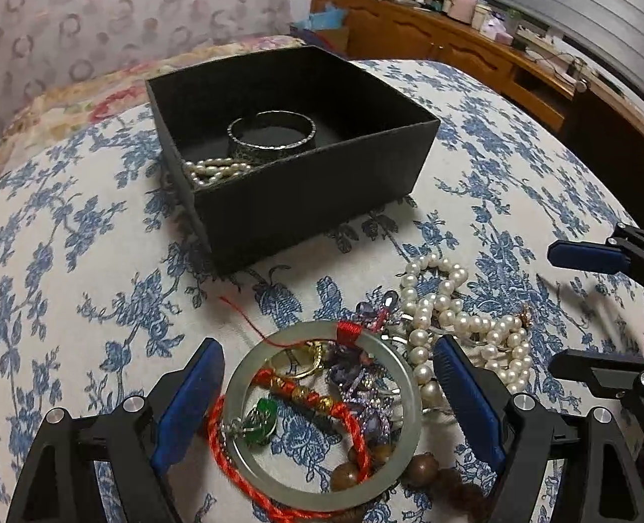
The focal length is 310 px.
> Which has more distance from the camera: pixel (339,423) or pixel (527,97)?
pixel (527,97)
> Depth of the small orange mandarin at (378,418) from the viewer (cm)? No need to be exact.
Can't see any small orange mandarin
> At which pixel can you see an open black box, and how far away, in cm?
(310,199), 13cm
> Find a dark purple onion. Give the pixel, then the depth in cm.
Not visible
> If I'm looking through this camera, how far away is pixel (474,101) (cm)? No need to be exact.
31
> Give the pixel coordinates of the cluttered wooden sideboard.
(455,44)
